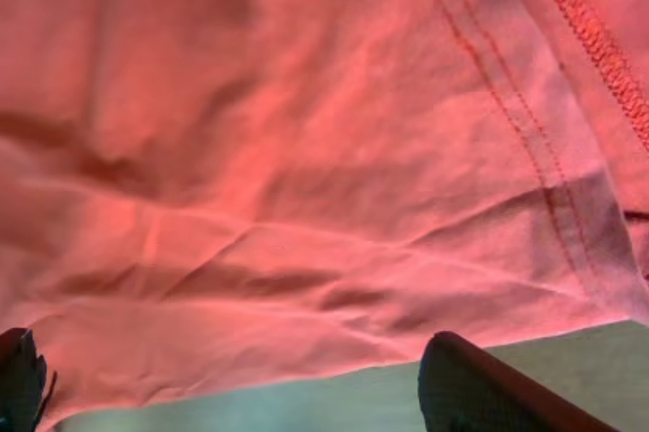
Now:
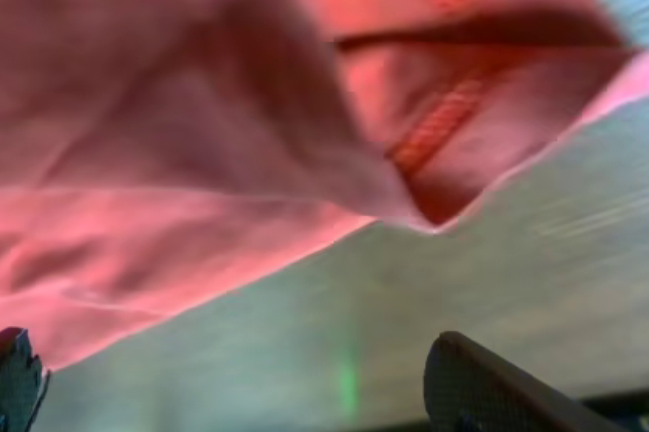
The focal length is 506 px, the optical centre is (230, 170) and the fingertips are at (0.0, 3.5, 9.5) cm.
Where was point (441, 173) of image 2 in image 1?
out of view
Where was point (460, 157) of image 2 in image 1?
out of view
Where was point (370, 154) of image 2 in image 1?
[636, 276]
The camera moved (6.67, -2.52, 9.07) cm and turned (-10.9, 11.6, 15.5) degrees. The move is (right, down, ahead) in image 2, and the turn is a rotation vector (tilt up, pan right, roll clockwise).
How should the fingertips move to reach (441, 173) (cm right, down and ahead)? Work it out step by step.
Match in image 1: out of view, so can't triangulate
Depth by eye ≈ 10.3 cm
Right of the camera = (x − centre x) × depth ÷ focal length = (441 − 230) × 10.3 ÷ 506 = 4.3 cm
Down from the camera = (y − centre y) × depth ÷ focal length = (173 − 170) × 10.3 ÷ 506 = 0.1 cm
From the fingertips = (right, down, depth) − fingertips = (4.3, 0.1, 10.3) − (0.0, 3.5, 9.5) = (4.3, -3.4, 0.8) cm
Is that point where the fingertips would close? no
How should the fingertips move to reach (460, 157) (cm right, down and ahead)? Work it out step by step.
Match in image 1: out of view, so can't triangulate
Depth by eye ≈ 10.1 cm
Right of the camera = (x − centre x) × depth ÷ focal length = (460 − 230) × 10.1 ÷ 506 = 4.6 cm
Down from the camera = (y − centre y) × depth ÷ focal length = (157 − 170) × 10.1 ÷ 506 = -0.3 cm
From the fingertips = (right, down, depth) − fingertips = (4.6, -0.3, 10.1) − (0.0, 3.5, 9.5) = (4.6, -3.8, 0.6) cm
Is that point where the fingertips would close? no
